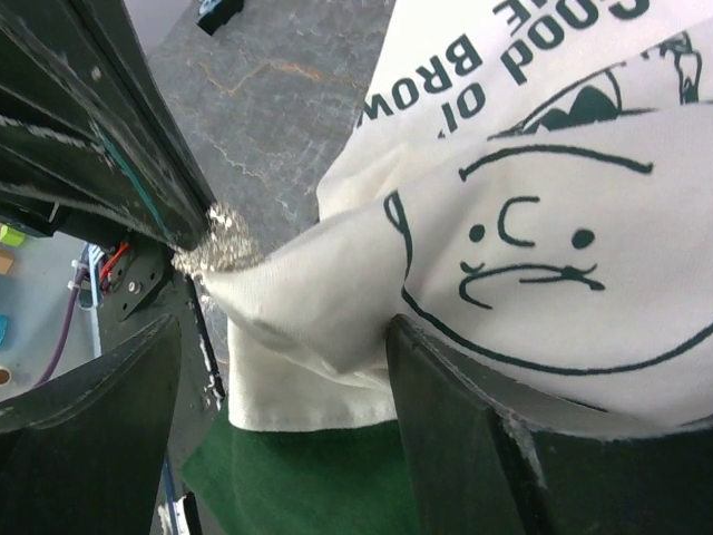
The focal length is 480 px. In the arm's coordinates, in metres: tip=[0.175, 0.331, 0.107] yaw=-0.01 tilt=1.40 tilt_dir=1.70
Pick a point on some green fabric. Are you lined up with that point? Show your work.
Green fabric: pixel (295, 484)
Where the gripper would land if it went straight down: (283, 323)
Error right in the picture: about -0.064 m, ignoring height (the point only appears right of the landing spot because of the viewpoint)
Error up in the picture: about -0.043 m
Picture right, in the arm's axes = (cos(yaw), sin(yaw)) = (cos(-0.01), sin(-0.01)) = (1.000, -0.010)
Picture up, in the arm's axes = (-sin(yaw), cos(yaw)) = (0.010, 1.000)
Move = error right * picture right + error up * picture up = -0.064 * (1.000, -0.010) + (-0.043) * (0.010, 1.000) = (-0.064, -0.042) m
Target = tip + move = (0.175, 0.331) + (-0.064, -0.042) = (0.111, 0.289) m
Length of the move = sqrt((-0.064)^2 + (-0.042)^2) = 0.077 m
Lined up (within 0.02 m)? 0.077 >= 0.02, so no
